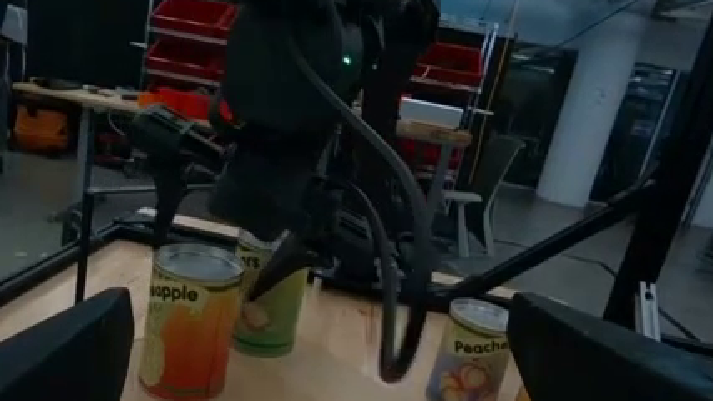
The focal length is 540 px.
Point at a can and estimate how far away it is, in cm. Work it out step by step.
Location: (192, 308)
Edges: (147, 317), (231, 329)
Apparent size = sqrt((231 - 147)^2 + (329 - 317)^2) = 85 px
Real size: about 6.2 cm
Depth = focal length * real size / apparent size = 540 * 6.2 / 85 = 39.4 cm
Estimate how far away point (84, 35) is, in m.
4.047
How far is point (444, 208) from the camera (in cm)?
304.2
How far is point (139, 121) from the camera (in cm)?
36.0
